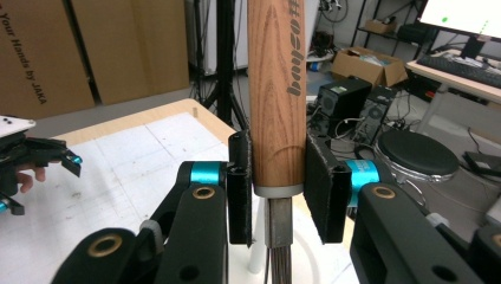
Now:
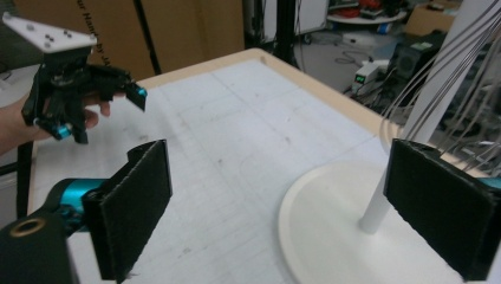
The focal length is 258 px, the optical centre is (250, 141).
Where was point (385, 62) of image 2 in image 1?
[314, 98]
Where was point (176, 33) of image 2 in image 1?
[118, 63]
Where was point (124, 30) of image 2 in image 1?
[61, 58]
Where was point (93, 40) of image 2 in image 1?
[32, 124]
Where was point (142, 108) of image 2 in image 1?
[77, 175]
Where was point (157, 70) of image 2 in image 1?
[97, 99]
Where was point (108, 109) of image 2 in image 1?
[43, 174]
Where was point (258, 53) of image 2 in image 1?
[191, 104]
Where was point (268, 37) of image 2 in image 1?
[211, 70]
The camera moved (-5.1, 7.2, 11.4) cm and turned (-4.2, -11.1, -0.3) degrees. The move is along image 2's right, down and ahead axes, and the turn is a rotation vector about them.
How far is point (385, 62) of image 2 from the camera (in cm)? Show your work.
Same point in image 1: (314, 98)
Lens distortion: small
With the camera's turn undone = (314, 98) rotated by (4.2, 11.1, 0.3) degrees = (372, 75)
Disparity in x = 372 - 385 = -13 px
Pixels from centre = 372 - 250 = 122 px
Depth = (focal length * move right - pixels from centre * move ahead) / disparity = (258 * (-5.1) - 122 * 11.4) / (-13) = (-1315.8 - 1390.8) / (-13) = -2706.6 / (-13) = 208.2 cm
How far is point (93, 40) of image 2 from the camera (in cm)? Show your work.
Same point in image 1: (32, 124)
Lens distortion: small
With the camera's turn undone = (32, 124) rotated by (4.2, 11.1, 0.3) degrees = (105, 107)
Disparity in y = 107 - 40 = 67 px
Pixels from centre = 107 - 141 = -34 px
Depth = (focal length * move down - pixels from centre * move ahead) / disparity = (258 * 7.2 - (-34) * 11.4) / 67 = (1857.6 - (-387.6)) / 67 = 2245.2 / 67 = 33.5 cm
